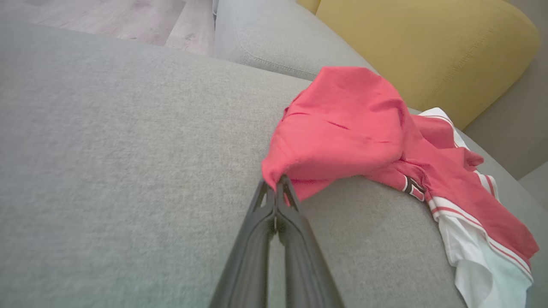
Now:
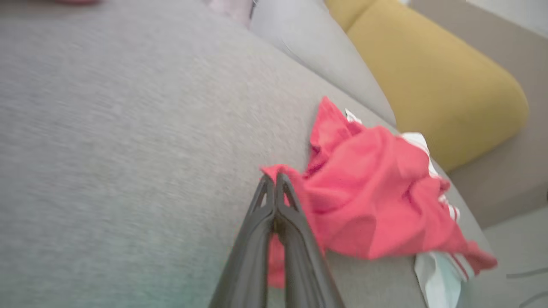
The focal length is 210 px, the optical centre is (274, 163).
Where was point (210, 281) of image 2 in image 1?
out of view
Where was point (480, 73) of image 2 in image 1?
[473, 12]
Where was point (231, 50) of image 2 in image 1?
[159, 90]
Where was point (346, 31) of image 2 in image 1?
[315, 12]
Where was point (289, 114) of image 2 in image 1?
[245, 147]
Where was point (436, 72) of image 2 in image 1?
[422, 26]
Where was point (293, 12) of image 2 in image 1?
[250, 13]
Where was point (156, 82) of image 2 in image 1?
[42, 180]
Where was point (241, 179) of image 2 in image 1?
[175, 283]
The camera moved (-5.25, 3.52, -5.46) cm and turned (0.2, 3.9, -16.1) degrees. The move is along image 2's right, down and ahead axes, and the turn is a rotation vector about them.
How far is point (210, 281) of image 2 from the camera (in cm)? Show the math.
Match in image 1: out of view, so can't triangulate
Depth ~ 12.1 cm
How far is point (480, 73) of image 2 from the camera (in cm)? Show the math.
Match in image 1: (473, 12)
Lens distortion: too large to triangulate
Depth ~ 66.1 cm
